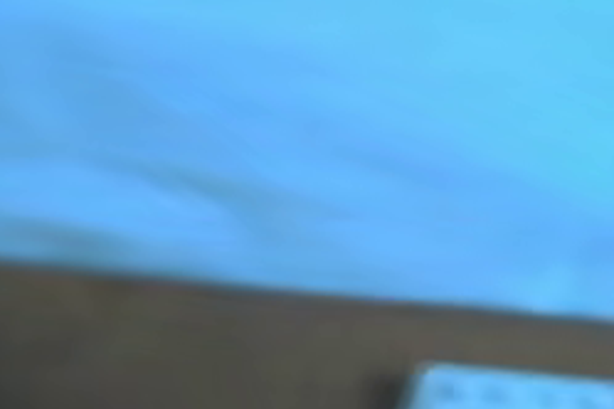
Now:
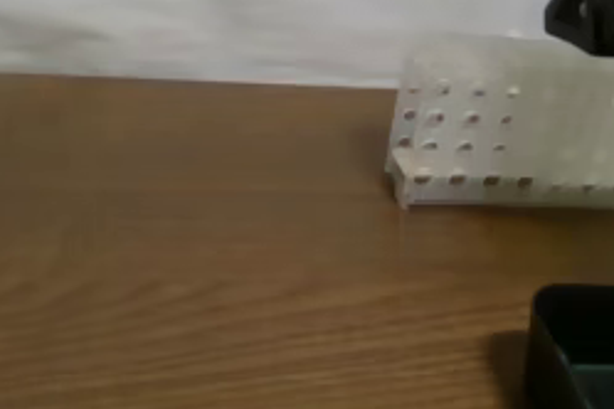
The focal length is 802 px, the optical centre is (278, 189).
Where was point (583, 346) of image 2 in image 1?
out of view
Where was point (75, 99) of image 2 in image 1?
[92, 314]
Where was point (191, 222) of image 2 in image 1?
out of view
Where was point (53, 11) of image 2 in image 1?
[74, 219]
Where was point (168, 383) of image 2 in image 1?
out of view
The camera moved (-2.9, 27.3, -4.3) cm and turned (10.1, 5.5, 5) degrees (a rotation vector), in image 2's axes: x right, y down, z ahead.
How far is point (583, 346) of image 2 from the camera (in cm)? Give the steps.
Same point in image 1: out of view, so can't triangulate
Depth ≈ 37.4 cm
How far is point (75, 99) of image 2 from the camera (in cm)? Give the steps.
Same point in image 1: (92, 314)
Lens distortion: small
Without the rotation = (92, 314) rotated by (-10.1, -5.5, -5) degrees = (17, 491)
Shift in y = 491 − 99 = 392 px
Pixels from centre = 491 − 189 = 302 px
Depth = (focal length × move down − pixels from centre × move ahead) / shift = (802 × 27.3 − 302 × (-4.3)) / 392 = (21894.6 − (-1298.6)) / 392 = 23193.2 / 392 = 59.2 cm
